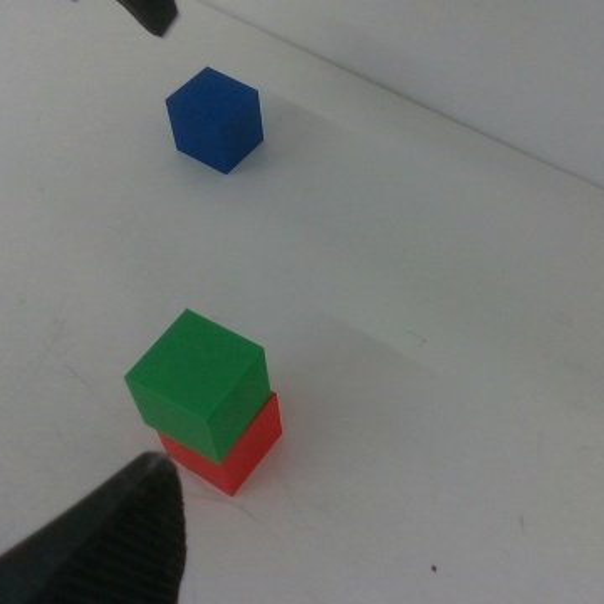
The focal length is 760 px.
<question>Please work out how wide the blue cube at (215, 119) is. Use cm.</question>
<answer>To fit around the blue cube at (215, 119), the fingers should spread 7.8 cm.</answer>
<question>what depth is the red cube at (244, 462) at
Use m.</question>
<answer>The red cube at (244, 462) sits 0.443 m from the camera.</answer>
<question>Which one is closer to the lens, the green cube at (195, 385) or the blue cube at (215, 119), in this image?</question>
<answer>When the green cube at (195, 385) and the blue cube at (215, 119) are compared by distance to the camera, the closer is the green cube.</answer>
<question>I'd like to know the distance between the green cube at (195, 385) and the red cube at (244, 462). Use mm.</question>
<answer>Going straight from the green cube at (195, 385) to the red cube at (244, 462) covers 80 mm.</answer>
